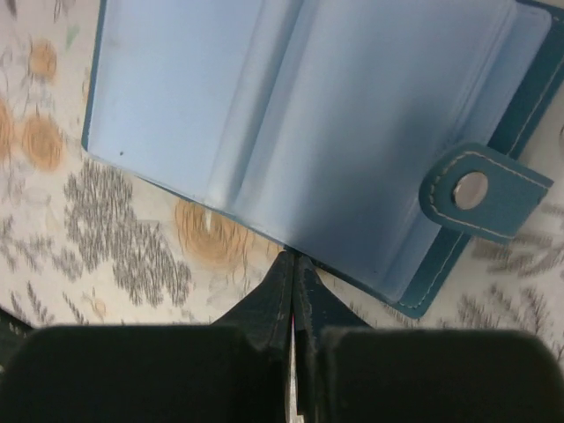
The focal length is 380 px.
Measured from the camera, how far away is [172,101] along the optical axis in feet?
0.46

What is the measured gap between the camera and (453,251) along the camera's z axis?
0.12 meters

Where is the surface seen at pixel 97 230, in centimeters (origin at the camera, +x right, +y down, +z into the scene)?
(-9.3, 1.0, 19.4)

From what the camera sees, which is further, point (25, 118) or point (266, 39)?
point (25, 118)

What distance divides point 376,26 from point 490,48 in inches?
1.28

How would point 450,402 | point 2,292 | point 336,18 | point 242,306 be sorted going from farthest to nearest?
point 2,292 → point 336,18 → point 242,306 → point 450,402

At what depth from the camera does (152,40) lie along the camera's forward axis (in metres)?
0.14

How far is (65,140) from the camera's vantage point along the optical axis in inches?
7.48

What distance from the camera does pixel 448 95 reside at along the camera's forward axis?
0.360 ft

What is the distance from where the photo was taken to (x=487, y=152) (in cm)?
9.3

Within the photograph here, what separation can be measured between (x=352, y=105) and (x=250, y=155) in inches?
1.54

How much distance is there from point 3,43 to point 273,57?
0.506 ft

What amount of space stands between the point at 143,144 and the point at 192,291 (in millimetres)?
70

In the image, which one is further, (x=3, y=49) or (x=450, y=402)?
(x=3, y=49)

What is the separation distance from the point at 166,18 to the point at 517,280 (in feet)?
0.49

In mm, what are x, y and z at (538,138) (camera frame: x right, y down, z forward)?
(78, -22, 111)

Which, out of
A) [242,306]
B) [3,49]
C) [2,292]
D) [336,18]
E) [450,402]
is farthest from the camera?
[2,292]

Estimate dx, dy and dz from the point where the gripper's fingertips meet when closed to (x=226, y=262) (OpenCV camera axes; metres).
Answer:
(-0.029, 0.002, 0.018)

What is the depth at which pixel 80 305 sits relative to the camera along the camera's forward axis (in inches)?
8.32

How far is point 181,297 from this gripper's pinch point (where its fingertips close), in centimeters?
6.5

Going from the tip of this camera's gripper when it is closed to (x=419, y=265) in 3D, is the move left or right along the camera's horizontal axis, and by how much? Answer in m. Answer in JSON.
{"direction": "right", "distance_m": 0.041}

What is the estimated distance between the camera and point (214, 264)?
17.0 centimetres

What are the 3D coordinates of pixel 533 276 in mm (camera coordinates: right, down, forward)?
(82, 21, 119)

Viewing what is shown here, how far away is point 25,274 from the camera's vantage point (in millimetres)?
226

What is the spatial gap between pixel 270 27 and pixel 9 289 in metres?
0.22

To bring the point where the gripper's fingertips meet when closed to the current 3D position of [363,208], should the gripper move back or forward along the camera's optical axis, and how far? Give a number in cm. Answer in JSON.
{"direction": "back", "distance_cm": 2.5}
